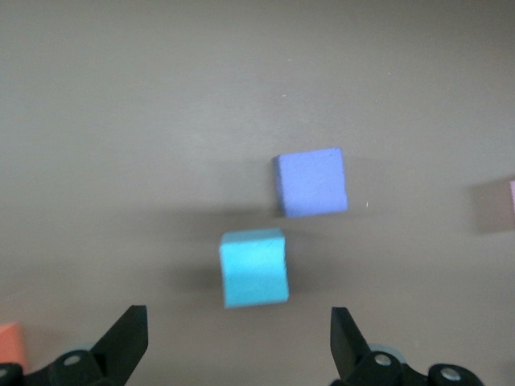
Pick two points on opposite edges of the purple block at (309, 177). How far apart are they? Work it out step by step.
Actual span ≈ 5.8 cm
Opposite edges: (306, 151), (314, 214)
Span in the image = √((314 - 306)² + (214 - 151)²) = 64 px
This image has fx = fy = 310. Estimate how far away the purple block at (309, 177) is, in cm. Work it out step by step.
Depth = focal length × actual span / span in the image = 310 × 5.8 / 64 = 28.1 cm
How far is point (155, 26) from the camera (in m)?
0.328
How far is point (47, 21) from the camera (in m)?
0.322
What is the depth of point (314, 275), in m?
0.354
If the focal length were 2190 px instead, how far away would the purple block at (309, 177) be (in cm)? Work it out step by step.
Depth = focal length × actual span / span in the image = 2190 × 5.8 / 64 = 198.5 cm
